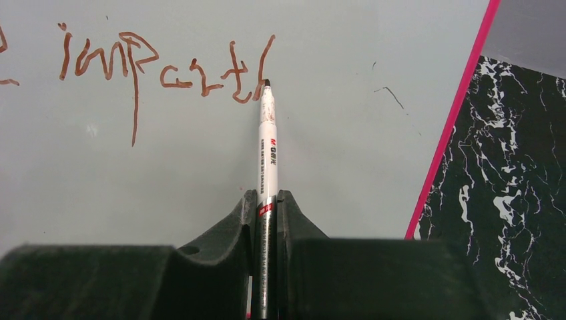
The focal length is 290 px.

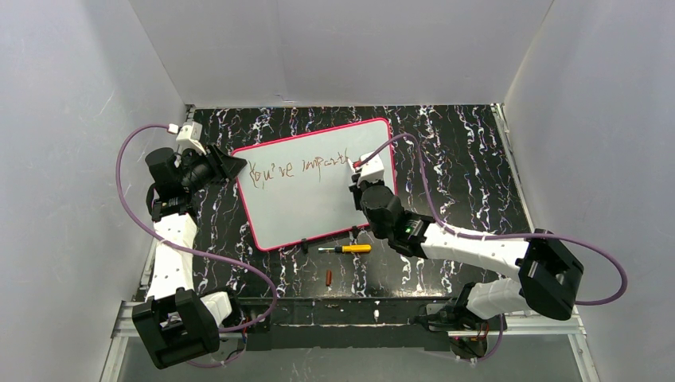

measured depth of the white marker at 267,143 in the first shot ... 0.147 meters
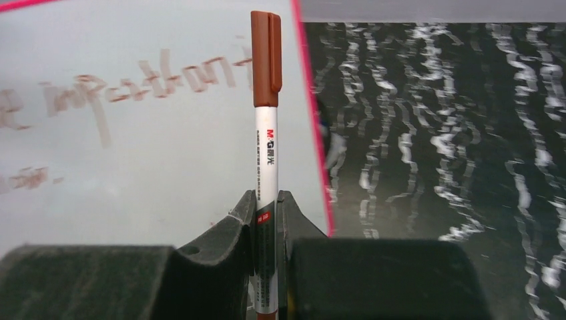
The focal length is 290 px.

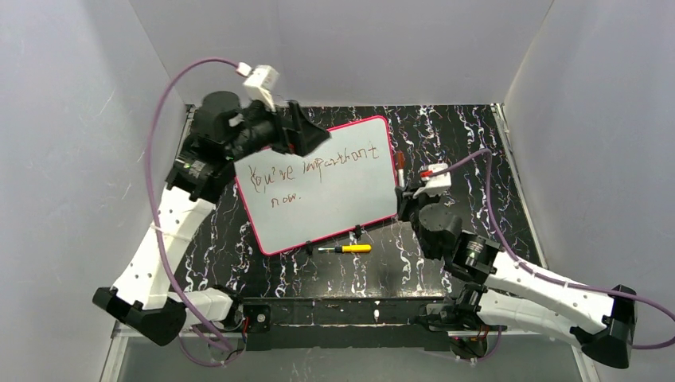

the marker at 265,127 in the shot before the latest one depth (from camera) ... 0.125 meters
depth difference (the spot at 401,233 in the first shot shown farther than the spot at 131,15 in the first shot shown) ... 0.073 meters
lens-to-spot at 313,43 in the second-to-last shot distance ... 0.565 meters
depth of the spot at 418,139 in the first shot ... 0.193 meters
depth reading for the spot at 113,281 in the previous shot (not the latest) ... 0.032 meters
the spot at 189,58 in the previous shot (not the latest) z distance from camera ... 0.258 meters
